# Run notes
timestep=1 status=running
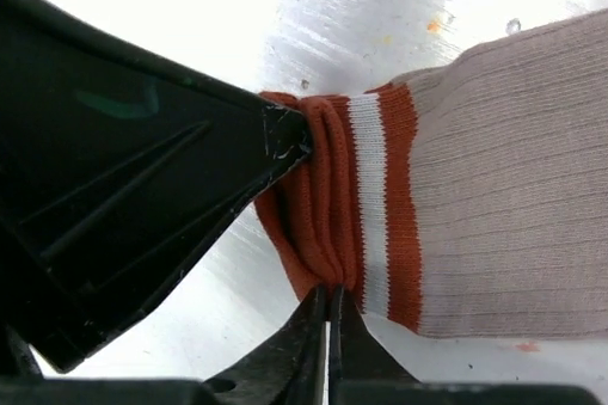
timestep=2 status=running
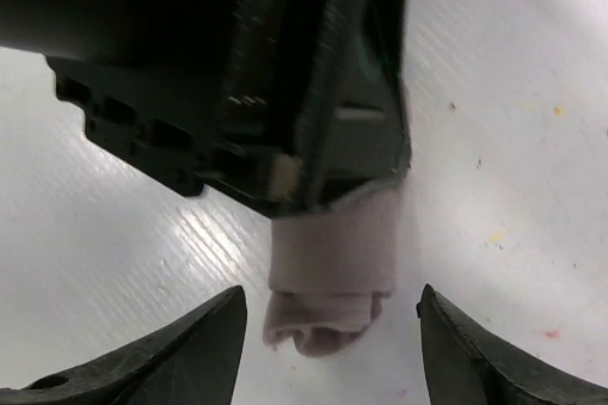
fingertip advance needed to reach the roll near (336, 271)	18 millimetres
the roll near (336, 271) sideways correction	right 1 millimetre
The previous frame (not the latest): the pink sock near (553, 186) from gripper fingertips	73 millimetres
